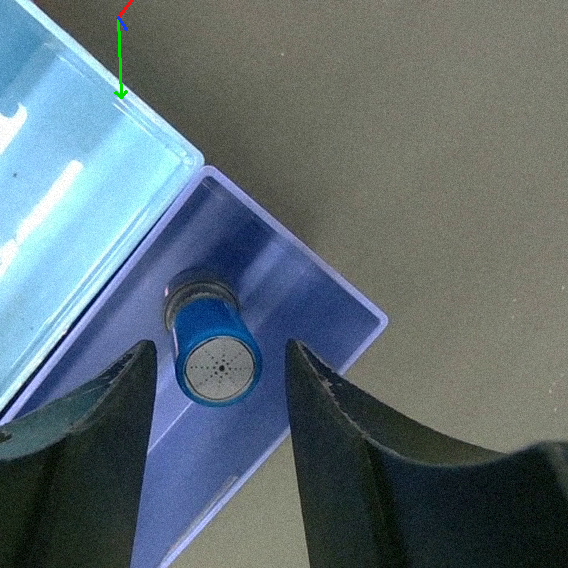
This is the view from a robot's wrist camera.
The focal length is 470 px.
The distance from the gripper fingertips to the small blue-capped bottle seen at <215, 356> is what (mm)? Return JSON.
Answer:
{"estimate_mm": 7}
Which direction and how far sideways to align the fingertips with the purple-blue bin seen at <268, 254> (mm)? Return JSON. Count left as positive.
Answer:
{"left_mm": -20}
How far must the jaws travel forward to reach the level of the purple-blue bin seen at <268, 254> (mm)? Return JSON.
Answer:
{"estimate_mm": 60}
